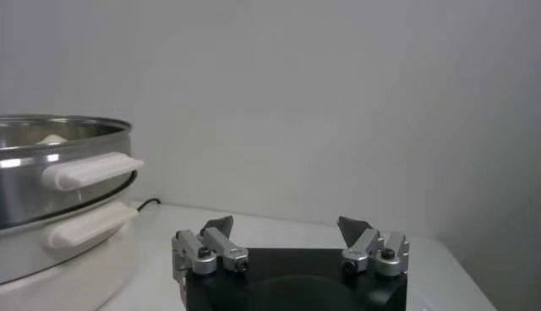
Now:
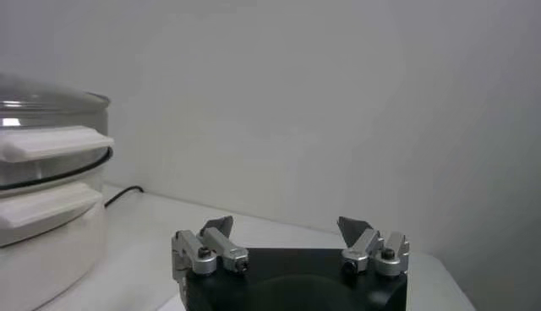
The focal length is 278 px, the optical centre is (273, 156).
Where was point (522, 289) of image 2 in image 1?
[519, 264]
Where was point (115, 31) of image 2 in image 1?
[121, 55]
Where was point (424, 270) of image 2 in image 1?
[428, 254]
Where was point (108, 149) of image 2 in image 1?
[133, 169]
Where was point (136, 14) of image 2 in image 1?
[140, 38]
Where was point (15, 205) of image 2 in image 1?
[71, 227]
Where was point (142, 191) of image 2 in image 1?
[159, 202]
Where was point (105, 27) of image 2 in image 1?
[111, 52]
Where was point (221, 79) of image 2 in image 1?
[225, 92]
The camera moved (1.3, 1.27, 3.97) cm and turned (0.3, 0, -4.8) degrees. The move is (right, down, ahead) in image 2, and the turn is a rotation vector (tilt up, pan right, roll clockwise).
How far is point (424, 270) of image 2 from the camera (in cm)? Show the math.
Match in image 1: (428, 254)
Lens distortion: small
Without the rotation = (428, 254) rotated by (-0.3, 0, 4.8) degrees = (419, 268)
Disparity in x = 419 - 424 = -5 px, too small to triangulate
Depth ~ 46.8 cm
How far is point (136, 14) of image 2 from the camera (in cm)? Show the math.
Match in image 1: (140, 38)
Lens distortion: small
Without the rotation = (140, 38) rotated by (-0.3, 0, 4.8) degrees = (151, 29)
Disparity in x = 151 - 136 = 15 px
Pixels from centre = 151 - 273 = -122 px
Depth = (focal length * move right - pixels from centre * move ahead) / disparity = (278 * 1.3 - (-122) * 3.97) / 15 = (361.4 - (-484.34)) / 15 = 845.74 / 15 = 56.4 cm
